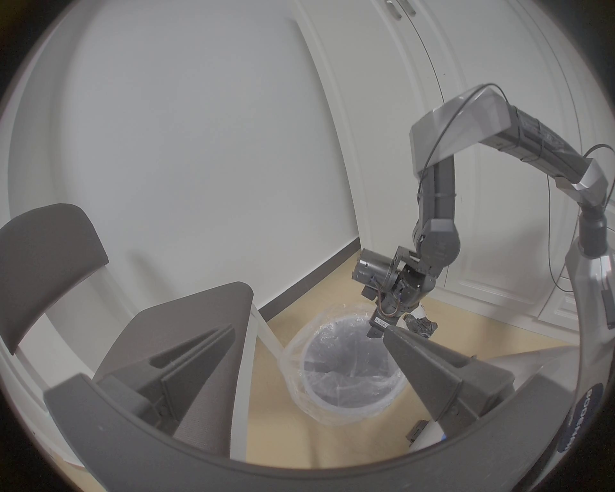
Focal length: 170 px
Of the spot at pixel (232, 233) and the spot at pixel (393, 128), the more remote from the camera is the spot at pixel (232, 233).
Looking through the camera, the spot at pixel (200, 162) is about 0.485 m away.
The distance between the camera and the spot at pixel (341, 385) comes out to 0.258 m.
